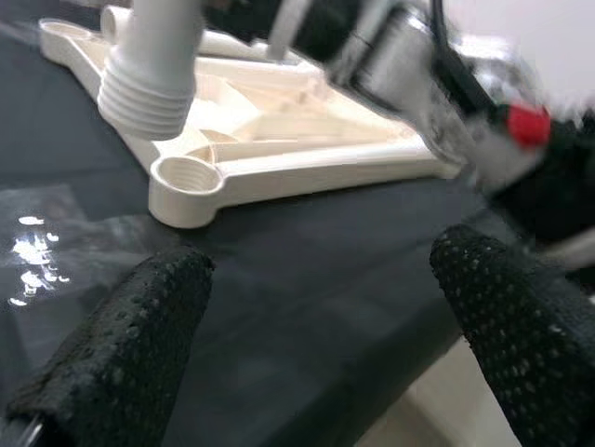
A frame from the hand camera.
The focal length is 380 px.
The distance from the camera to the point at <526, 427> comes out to 6.3 cm.
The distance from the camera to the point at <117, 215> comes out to 30.7 cm.
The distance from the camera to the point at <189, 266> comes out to 8.6 cm.
